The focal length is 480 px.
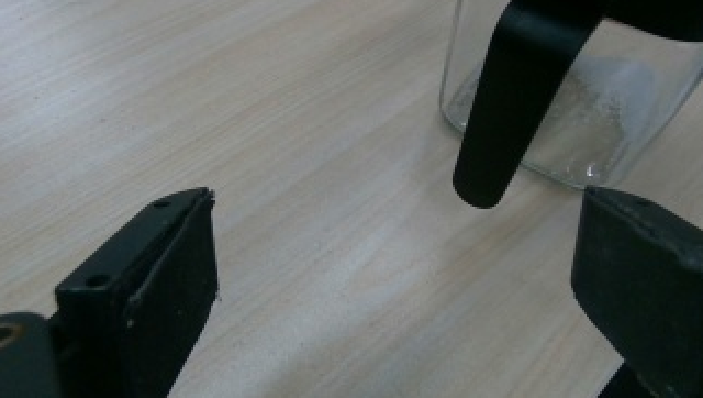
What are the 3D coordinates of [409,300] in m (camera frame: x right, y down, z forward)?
(0.018, 0.030, 0.144)

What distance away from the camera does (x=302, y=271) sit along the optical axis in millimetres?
150

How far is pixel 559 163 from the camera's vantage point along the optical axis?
0.545 ft

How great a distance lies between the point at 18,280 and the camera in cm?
15.2

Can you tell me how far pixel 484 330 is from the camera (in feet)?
0.454

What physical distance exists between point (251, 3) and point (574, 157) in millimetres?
173

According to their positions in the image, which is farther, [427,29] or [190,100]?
[427,29]

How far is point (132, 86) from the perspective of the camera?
203 millimetres

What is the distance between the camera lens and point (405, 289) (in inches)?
5.75

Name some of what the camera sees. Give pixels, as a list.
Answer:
- jar [596, 80]

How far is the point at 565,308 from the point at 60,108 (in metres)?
0.204

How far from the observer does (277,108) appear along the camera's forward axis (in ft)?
0.646

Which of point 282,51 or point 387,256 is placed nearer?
point 387,256

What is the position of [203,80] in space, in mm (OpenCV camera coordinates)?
(-65, -52, 207)

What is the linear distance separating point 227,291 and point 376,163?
0.070 m

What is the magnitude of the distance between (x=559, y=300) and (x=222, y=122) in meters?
0.139

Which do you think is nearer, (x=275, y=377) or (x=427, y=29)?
(x=275, y=377)

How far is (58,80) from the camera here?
205 mm
